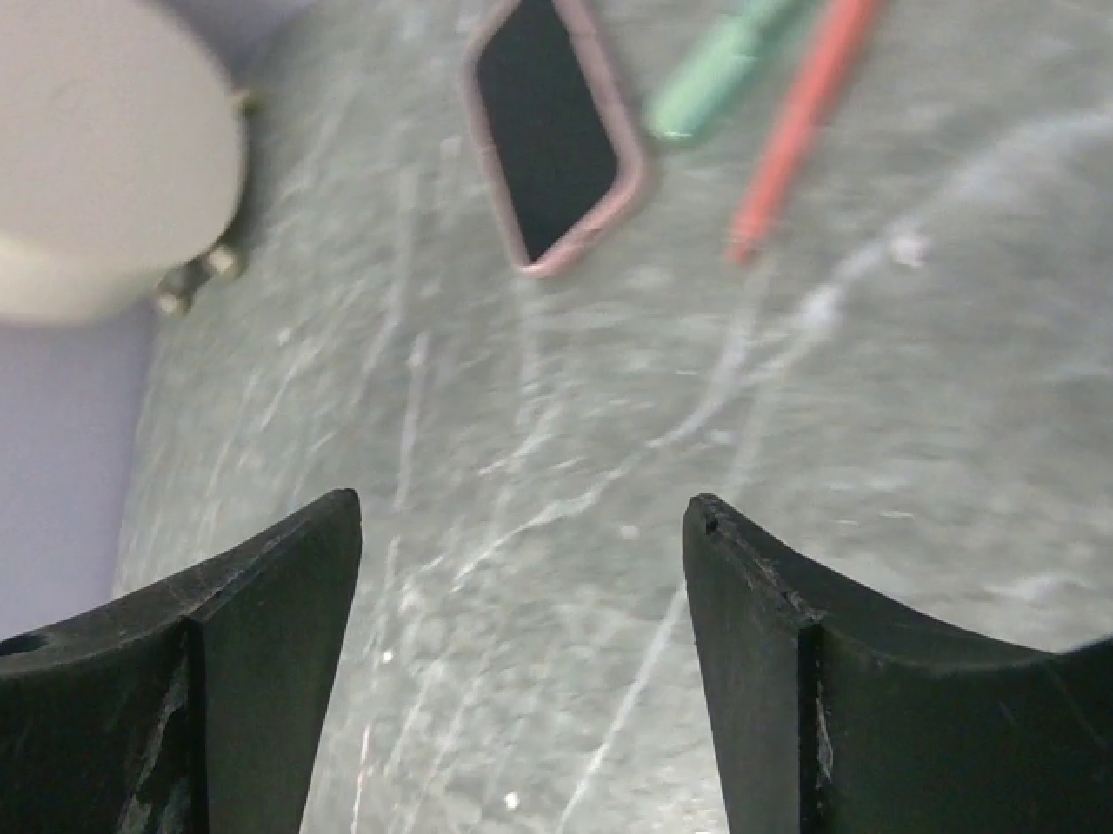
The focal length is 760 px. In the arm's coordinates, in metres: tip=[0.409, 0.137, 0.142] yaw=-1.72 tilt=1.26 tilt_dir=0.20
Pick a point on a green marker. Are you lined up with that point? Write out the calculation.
Green marker: pixel (713, 73)
Spot straight below the gripper: (836, 541)
Offset right in the picture ≈ -0.023 m
Offset up in the picture ≈ 0.174 m
Picture right, in the arm's axes = (cos(yaw), sin(yaw)) = (cos(-1.72), sin(-1.72)) = (-0.149, -0.989)
Picture up, in the arm's axes = (-sin(yaw), cos(yaw)) = (0.989, -0.149)
Move = offset right × picture right + offset up × picture up = -0.023 × (-0.149, -0.989) + 0.174 × (0.989, -0.149) = (0.176, -0.003) m
Target = tip + move = (0.409, 0.137) + (0.176, -0.003) = (0.585, 0.134) m
Distance to move = √(0.176² + (-0.003)²) = 0.176 m
Lined up (within 0.02 m)? 0.176 ≥ 0.02, so no
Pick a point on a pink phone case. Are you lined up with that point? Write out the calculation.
Pink phone case: pixel (616, 204)
Spot straight below the gripper: (836, 541)
Offset right in the picture ≈ -0.074 m
Offset up in the picture ≈ 0.141 m
Picture right, in the arm's axes = (cos(yaw), sin(yaw)) = (cos(-1.72), sin(-1.72)) = (-0.149, -0.989)
Picture up, in the arm's axes = (-sin(yaw), cos(yaw)) = (0.989, -0.149)
Move = offset right × picture right + offset up × picture up = -0.074 × (-0.149, -0.989) + 0.141 × (0.989, -0.149) = (0.150, 0.052) m
Target = tip + move = (0.409, 0.137) + (0.150, 0.052) = (0.559, 0.189) m
Distance to move = √(0.150² + 0.052²) = 0.159 m
Lined up (within 0.02 m)? 0.159 ≥ 0.02, so no
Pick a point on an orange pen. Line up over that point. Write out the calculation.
Orange pen: pixel (816, 96)
Spot straight below the gripper: (836, 541)
Offset right in the picture ≈ 0.012 m (as if seen from straight overhead; perspective puts the point's pixel left of the landing spot)
Offset up in the picture ≈ 0.147 m
Picture right, in the arm's axes = (cos(yaw), sin(yaw)) = (cos(-1.72), sin(-1.72)) = (-0.149, -0.989)
Picture up, in the arm's axes = (-sin(yaw), cos(yaw)) = (0.989, -0.149)
Move = offset right × picture right + offset up × picture up = 0.012 × (-0.149, -0.989) + 0.147 × (0.989, -0.149) = (0.144, -0.034) m
Target = tip + move = (0.409, 0.137) + (0.144, -0.034) = (0.553, 0.103) m
Distance to move = √(0.144² + (-0.034)²) = 0.148 m
Lined up before the move (within 0.02 m)? 0.148 ≥ 0.02, so no
